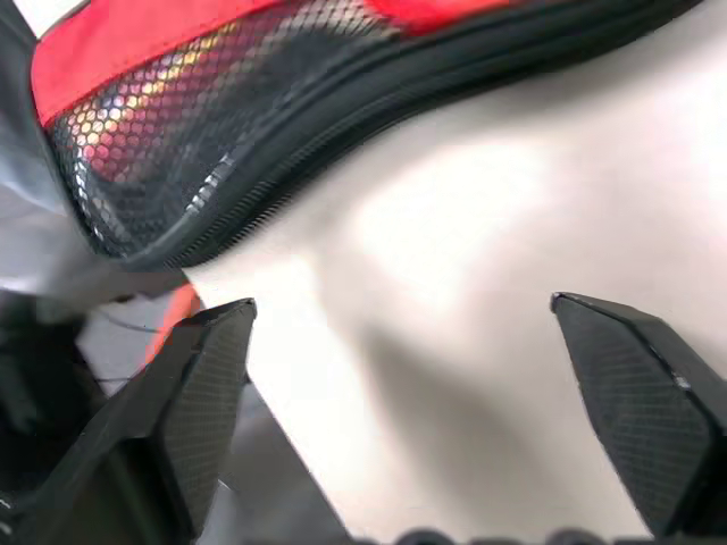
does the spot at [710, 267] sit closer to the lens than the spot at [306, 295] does yes
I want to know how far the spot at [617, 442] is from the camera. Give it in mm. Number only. 79
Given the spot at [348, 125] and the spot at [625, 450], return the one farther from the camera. spot at [348, 125]
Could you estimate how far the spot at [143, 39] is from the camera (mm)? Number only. 142
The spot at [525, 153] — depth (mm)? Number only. 124
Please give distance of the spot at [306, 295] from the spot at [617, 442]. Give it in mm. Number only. 92
